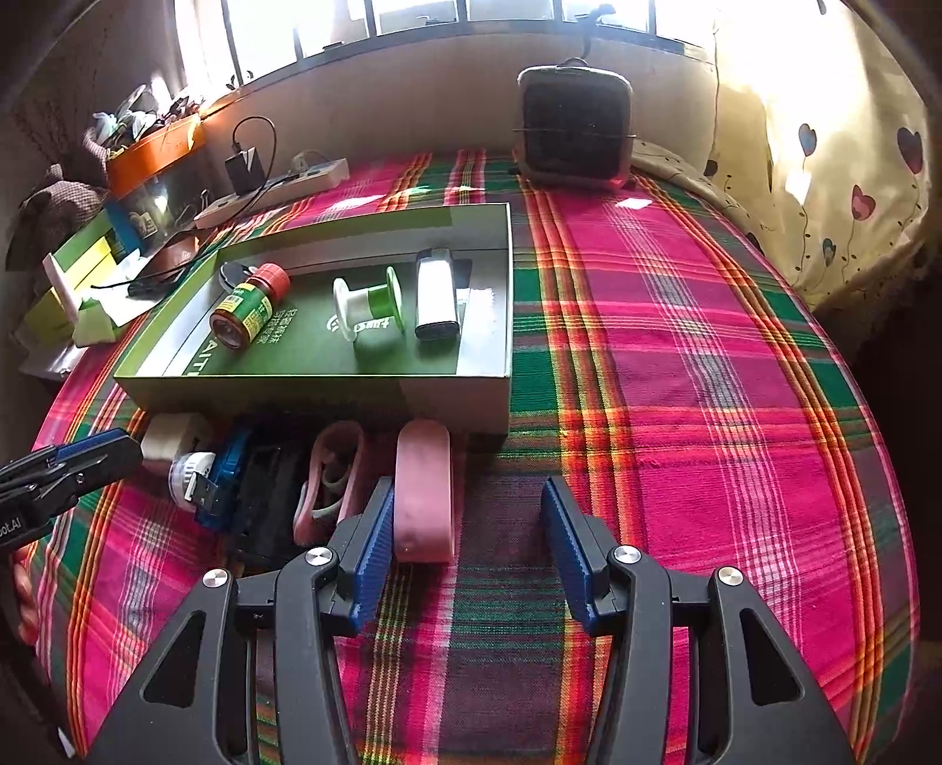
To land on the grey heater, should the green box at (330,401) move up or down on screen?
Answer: up
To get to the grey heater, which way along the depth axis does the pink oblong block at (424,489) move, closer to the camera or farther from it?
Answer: farther
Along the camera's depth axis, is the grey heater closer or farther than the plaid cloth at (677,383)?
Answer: farther
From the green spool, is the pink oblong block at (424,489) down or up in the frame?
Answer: down
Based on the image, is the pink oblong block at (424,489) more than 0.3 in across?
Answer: yes
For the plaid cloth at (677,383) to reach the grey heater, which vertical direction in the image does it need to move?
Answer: up
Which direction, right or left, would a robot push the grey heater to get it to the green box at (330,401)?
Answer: left
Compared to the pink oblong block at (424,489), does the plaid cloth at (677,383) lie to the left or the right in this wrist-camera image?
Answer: right
